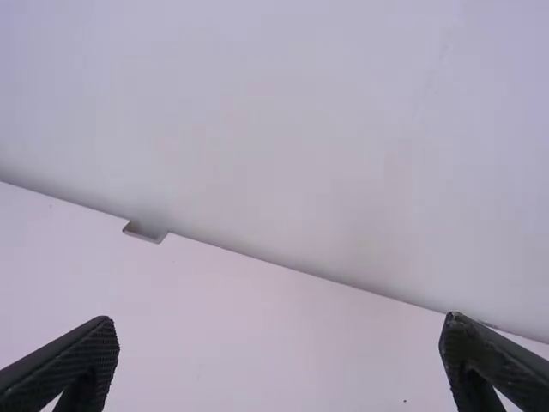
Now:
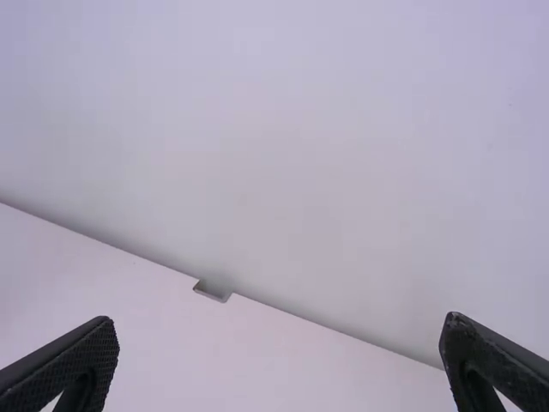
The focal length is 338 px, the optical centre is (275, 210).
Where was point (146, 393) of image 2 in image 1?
hidden
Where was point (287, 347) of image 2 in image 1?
[229, 284]
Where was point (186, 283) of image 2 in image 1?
[116, 226]
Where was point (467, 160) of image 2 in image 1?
[415, 75]
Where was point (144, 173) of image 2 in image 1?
[48, 97]
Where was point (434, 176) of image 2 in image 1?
[381, 94]
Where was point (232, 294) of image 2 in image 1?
[168, 235]
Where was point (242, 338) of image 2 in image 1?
[179, 279]
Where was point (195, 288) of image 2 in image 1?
[125, 230]
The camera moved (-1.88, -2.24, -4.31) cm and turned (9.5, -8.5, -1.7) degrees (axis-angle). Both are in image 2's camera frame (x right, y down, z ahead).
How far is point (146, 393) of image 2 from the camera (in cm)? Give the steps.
In image 1: hidden, so can't triangulate
Depth by eye ≈ 41.7 cm
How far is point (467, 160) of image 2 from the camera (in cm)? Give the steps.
In image 1: (415, 75)
Lens distortion: small
Corrected for the turn = (415, 75) rotated by (-9.5, 8.5, 1.7) degrees = (472, 134)
Disparity in y = 134 - 160 = -26 px
Pixels from centre = 134 - 210 = -76 px
Depth = (focal length · move down - pixels from centre · move ahead) / disparity = (338 · (-2.24) - (-76) · (-4.31)) / (-26) = (-757.12 - 327.56) / (-26) = -1084.68 / (-26) = 41.7 cm
